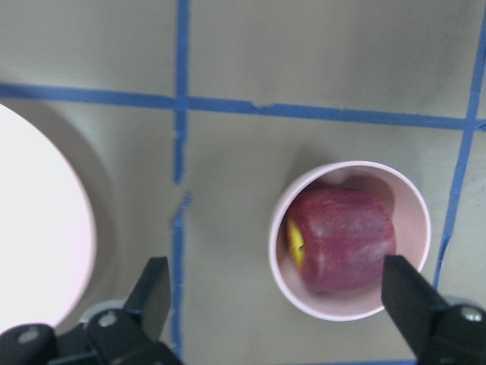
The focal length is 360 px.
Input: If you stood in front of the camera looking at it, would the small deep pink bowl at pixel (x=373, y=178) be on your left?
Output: yes
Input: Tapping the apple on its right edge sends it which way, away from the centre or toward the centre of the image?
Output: toward the centre
